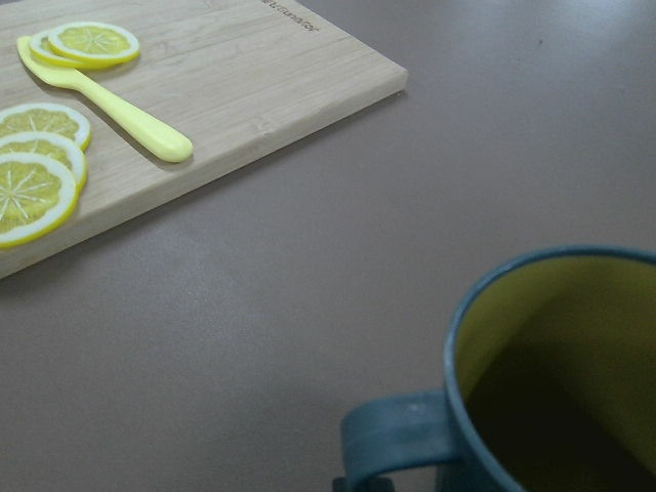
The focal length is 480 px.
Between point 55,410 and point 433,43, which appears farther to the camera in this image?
point 433,43

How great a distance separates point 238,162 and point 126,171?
0.215 feet

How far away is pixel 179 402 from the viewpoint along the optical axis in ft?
0.662

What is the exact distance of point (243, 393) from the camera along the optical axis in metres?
0.208

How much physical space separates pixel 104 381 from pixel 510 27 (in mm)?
504

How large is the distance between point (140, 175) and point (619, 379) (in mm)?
238

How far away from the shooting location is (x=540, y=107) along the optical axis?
0.400 meters

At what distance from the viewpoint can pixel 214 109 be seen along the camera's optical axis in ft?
1.013

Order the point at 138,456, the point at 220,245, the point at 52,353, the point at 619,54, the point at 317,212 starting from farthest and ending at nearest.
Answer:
the point at 619,54, the point at 317,212, the point at 220,245, the point at 52,353, the point at 138,456

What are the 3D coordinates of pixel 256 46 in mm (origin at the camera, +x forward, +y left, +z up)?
(369, 56, 157)

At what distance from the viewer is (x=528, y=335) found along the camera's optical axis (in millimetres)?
149

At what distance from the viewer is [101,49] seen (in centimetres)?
31.8

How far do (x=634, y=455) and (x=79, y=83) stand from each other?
340 millimetres

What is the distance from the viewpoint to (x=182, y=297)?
0.235 meters

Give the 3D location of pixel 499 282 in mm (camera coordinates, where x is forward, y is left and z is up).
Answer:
(128, -46, -9)

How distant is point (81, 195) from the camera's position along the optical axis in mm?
245

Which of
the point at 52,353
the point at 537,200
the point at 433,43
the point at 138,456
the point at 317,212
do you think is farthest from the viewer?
the point at 433,43

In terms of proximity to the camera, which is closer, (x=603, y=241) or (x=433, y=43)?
(x=603, y=241)

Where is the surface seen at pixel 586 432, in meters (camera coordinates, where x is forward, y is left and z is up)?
(0.167, -0.091, -0.064)

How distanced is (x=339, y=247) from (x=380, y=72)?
17.3cm

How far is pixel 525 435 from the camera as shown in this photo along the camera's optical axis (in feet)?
0.567

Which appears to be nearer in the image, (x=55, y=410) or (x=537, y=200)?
(x=55, y=410)

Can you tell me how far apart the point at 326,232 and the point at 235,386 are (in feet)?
0.344
